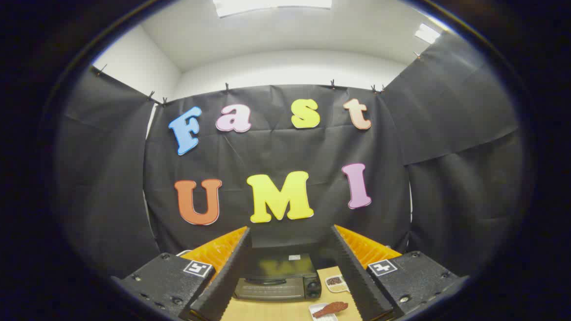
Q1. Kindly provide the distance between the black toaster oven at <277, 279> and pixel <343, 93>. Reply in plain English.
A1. The segment joining the black toaster oven at <277, 279> and pixel <343, 93> has a length of 54.0 inches.

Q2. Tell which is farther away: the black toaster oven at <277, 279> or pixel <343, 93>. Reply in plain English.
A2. Of the black toaster oven at <277, 279> and pixel <343, 93>, the one farther from the camera is pixel <343, 93>.

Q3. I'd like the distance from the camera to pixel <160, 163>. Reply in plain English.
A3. The distance from the camera to pixel <160, 163> is 31.4 inches.

